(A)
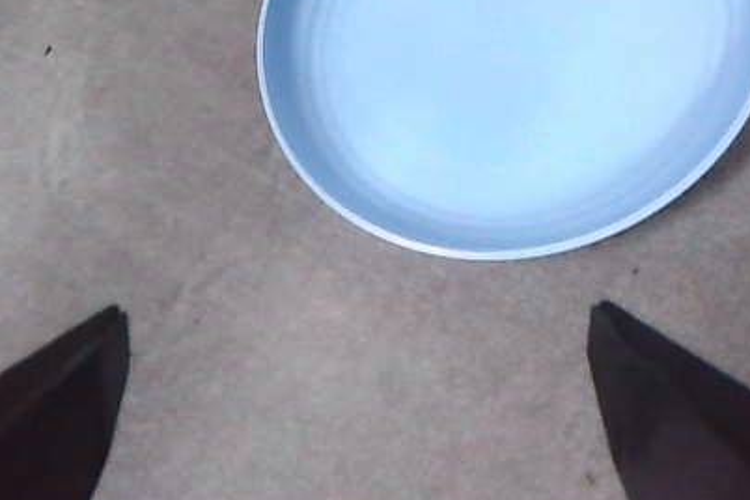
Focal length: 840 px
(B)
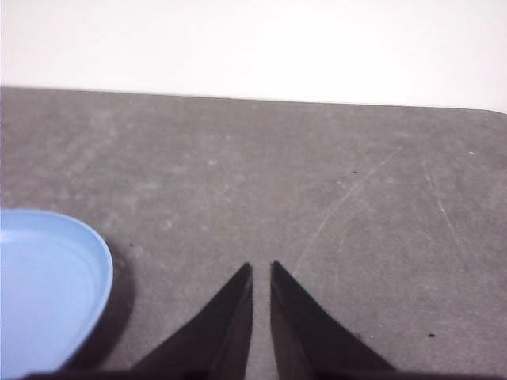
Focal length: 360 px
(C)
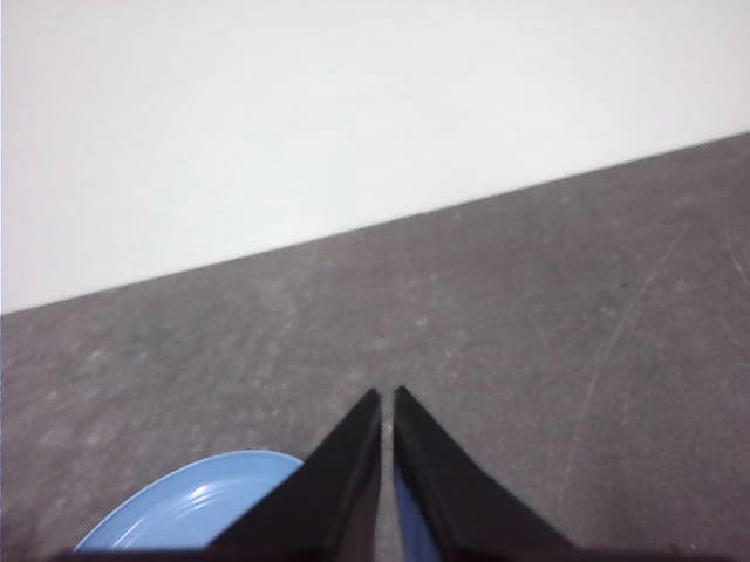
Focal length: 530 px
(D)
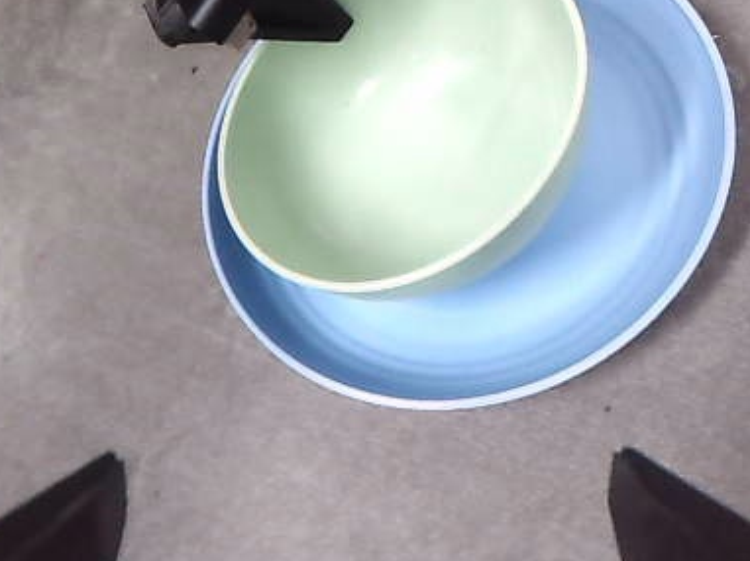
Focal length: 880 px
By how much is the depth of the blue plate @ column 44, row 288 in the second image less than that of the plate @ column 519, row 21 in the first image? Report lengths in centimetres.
7.2 centimeters.

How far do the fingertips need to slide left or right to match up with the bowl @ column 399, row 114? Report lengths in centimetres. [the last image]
Right 1.3 centimeters.

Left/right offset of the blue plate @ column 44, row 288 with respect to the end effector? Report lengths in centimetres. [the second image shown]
Left 16.5 centimeters.

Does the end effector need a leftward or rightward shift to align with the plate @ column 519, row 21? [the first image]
Right.

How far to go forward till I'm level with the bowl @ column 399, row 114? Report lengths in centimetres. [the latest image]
25.0 centimeters.

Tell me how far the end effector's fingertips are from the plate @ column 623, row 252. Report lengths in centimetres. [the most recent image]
21.8 centimeters.

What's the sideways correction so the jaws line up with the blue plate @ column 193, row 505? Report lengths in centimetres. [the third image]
Left 13.9 centimeters.

